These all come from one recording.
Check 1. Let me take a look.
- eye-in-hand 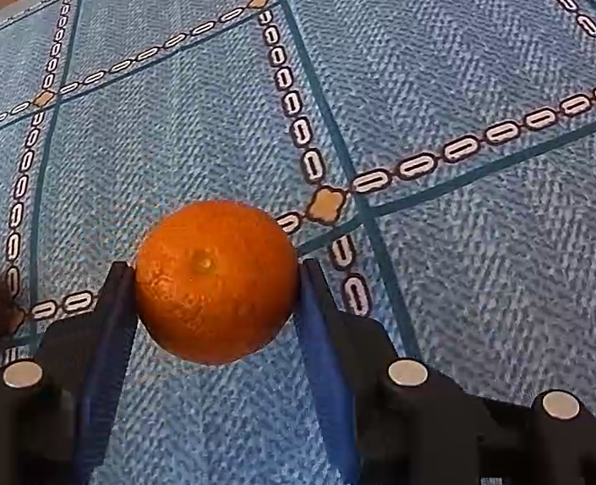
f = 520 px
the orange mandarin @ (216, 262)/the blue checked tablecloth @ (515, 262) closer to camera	the orange mandarin
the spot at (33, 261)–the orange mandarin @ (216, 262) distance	11.7 cm
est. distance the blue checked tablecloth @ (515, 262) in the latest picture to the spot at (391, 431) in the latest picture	8.3 cm
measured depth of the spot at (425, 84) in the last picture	17.7 cm
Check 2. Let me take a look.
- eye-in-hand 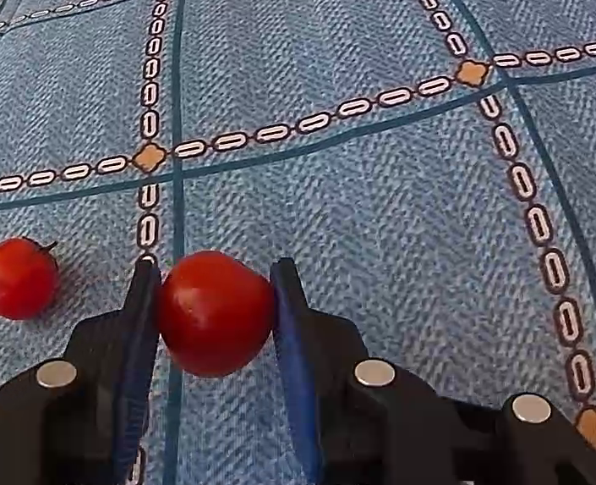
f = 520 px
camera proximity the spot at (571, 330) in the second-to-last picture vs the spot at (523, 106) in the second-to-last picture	the spot at (571, 330) in the second-to-last picture
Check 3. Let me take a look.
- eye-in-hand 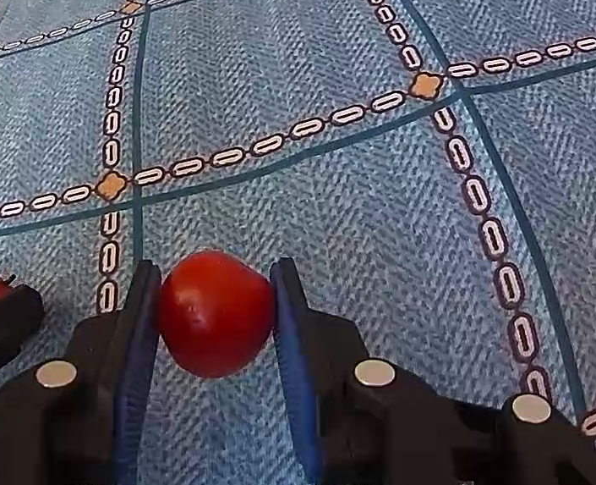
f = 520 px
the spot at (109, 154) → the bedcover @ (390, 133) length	11.1 cm
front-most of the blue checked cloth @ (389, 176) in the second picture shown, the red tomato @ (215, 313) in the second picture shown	the red tomato
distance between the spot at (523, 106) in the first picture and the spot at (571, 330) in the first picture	7.8 cm
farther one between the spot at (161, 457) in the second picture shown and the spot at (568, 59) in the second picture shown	the spot at (568, 59) in the second picture shown
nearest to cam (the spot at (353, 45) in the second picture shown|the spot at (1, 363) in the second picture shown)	the spot at (1, 363) in the second picture shown
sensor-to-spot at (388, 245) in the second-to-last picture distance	15.6 cm
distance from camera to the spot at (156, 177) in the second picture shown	18.4 cm
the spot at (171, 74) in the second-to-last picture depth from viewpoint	20.7 cm
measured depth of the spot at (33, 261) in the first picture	18.7 cm
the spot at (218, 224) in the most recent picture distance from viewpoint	17.6 cm
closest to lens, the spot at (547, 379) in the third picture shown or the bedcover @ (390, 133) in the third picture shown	the spot at (547, 379) in the third picture shown
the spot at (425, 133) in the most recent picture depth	17.5 cm
